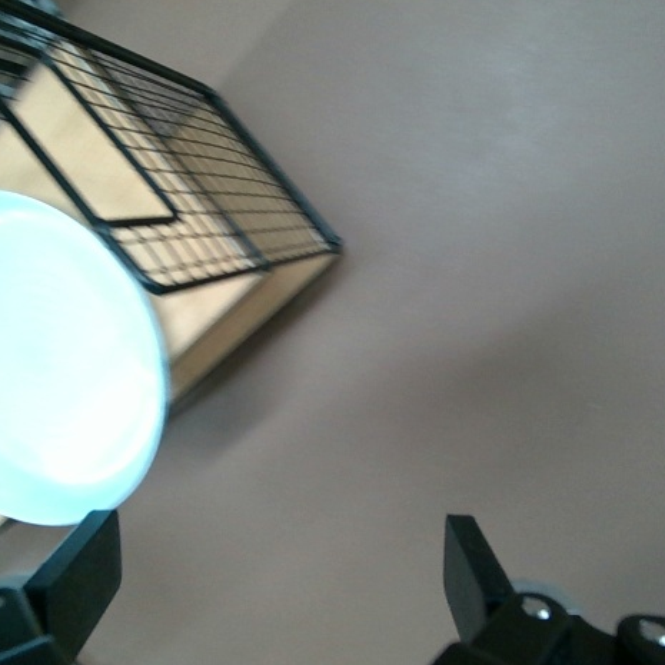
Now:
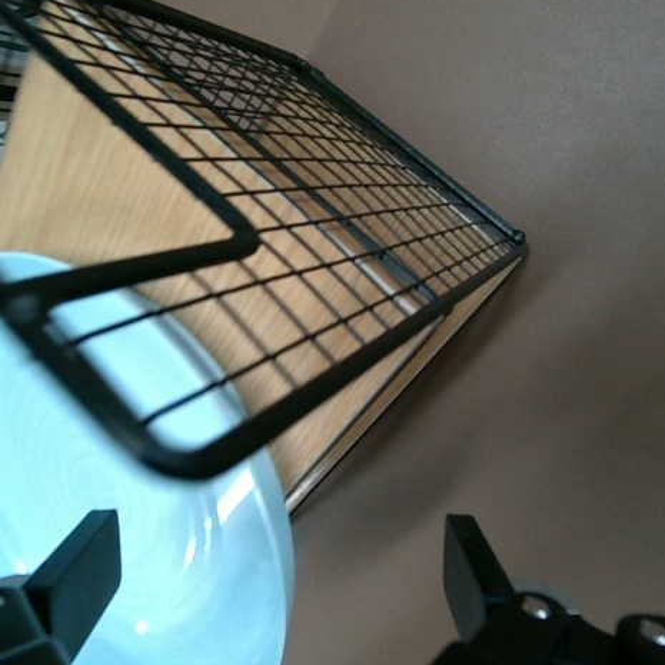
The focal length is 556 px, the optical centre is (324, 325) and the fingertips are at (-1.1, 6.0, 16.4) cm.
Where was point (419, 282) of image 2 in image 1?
[260, 254]
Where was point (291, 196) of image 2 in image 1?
[198, 196]
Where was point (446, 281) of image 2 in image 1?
[277, 256]
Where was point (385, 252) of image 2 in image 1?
[244, 234]
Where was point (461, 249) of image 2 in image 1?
[294, 241]
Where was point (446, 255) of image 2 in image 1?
[283, 242]
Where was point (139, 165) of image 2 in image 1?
[109, 159]
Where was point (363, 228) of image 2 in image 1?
[234, 219]
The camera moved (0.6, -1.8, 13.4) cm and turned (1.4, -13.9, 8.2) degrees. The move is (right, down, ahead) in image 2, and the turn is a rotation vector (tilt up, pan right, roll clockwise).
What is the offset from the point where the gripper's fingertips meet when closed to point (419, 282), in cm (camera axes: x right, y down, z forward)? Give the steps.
Match in image 1: (260, 254)
Lens distortion: small
Without the rotation = (260, 254) rotated by (-1.4, 13.9, -8.2) degrees = (387, 268)
Disparity in x = 387 − 419 = -32 px
Pixels from centre = 387 − 324 = 63 px
Depth = (focal length × move right − pixels from centre × move ahead) ÷ disparity = (556 × 0.6 − 63 × 13.4) ÷ (-32) = (333.6 − 844.2) ÷ (-32) = -510.6 ÷ (-32) = 16.0 cm
Right of the camera = (x − centre x) × depth ÷ focal length = (419 − 324) × 16.0 ÷ 556 = 2.7 cm
Down from the camera = (y − centre y) × depth ÷ focal length = (282 − 325) × 16.0 ÷ 556 = -1.2 cm
From the fingertips = (right, down, depth) − fingertips = (2.7, -1.2, 16.0) − (-1.1, 6.0, 16.4) = (3.8, -7.2, -0.4) cm
Between the fingers? no
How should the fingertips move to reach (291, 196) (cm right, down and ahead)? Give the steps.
Match in image 1: (198, 196)
Lens distortion: small
Without the rotation = (198, 196) rotated by (-1.4, 13.9, -8.2) degrees = (319, 223)
Disparity in x = 319 − 291 = 28 px
Pixels from centre = 319 − 324 = -5 px
Depth = (focal length × move right − pixels from centre × move ahead) ÷ disparity = (556 × 0.6 − (-5) × 13.4) ÷ 28 = (333.6 − (-67)) ÷ 28 = 400.6 ÷ 28 = 14.3 cm
Right of the camera = (x − centre x) × depth ÷ focal length = (291 − 324) × 14.3 ÷ 556 = -0.8 cm
Down from the camera = (y − centre y) × depth ÷ focal length = (196 − 325) × 14.3 ÷ 556 = -3.3 cm
From the fingertips = (right, down, depth) − fingertips = (-0.8, -3.3, 14.3) − (-1.1, 6.0, 16.4) = (0.3, -9.3, -2.1) cm
Between the fingers? no
